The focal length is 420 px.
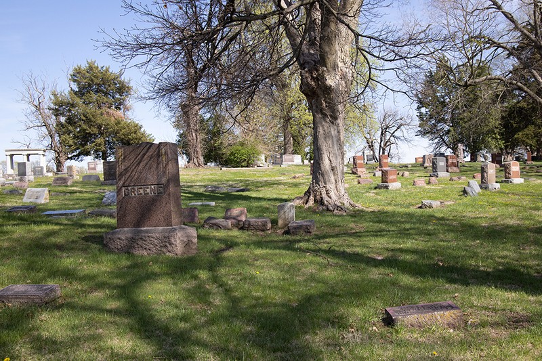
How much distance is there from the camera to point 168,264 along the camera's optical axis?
6.24m

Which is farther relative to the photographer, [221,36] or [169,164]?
[221,36]

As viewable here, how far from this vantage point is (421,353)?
145 inches

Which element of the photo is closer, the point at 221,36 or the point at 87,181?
the point at 221,36

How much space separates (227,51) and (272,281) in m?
9.12

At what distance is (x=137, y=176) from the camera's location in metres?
7.16

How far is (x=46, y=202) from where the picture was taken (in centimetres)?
1266

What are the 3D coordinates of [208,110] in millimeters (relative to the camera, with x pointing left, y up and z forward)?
(1871, 2084, 12461)

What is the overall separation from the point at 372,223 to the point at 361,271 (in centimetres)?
405

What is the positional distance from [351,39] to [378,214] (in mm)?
5274

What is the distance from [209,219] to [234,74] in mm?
4148

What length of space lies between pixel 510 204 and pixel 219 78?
9.40 meters

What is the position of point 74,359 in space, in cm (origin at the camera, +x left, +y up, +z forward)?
(164, -150, 349)

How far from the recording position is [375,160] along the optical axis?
182 ft

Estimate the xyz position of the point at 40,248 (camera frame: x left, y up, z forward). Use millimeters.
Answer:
(3691, -1087, 6695)

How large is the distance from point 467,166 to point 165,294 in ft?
109

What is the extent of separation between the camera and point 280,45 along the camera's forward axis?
1370 centimetres

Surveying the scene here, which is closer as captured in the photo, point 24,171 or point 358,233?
point 358,233

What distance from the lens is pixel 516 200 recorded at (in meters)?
13.4

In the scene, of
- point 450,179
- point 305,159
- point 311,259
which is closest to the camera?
point 311,259

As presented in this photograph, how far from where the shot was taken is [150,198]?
23.2 feet

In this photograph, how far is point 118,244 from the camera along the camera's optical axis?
267 inches

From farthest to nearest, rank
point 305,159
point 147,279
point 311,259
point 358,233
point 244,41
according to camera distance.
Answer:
point 305,159 > point 244,41 > point 358,233 > point 311,259 > point 147,279
